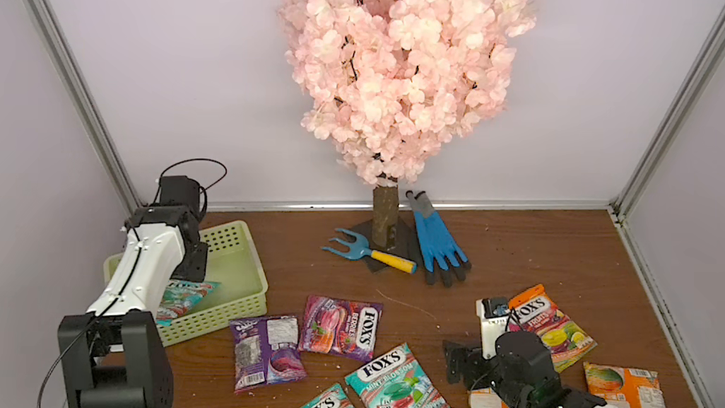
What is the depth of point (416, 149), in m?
0.882
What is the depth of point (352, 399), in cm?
92.0
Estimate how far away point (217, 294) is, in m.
1.069
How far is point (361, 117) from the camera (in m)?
0.724
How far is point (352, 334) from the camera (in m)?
0.980
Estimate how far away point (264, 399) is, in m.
0.933
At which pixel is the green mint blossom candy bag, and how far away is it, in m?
(399, 399), 0.908 m
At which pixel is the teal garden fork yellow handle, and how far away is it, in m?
(355, 252), 1.135 m
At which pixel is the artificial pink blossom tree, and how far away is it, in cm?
(405, 23), 66.2 cm
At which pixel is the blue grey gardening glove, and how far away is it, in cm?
(439, 254), 111.5 cm
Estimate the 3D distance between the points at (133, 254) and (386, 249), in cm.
61.4
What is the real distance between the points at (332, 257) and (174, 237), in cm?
50.9
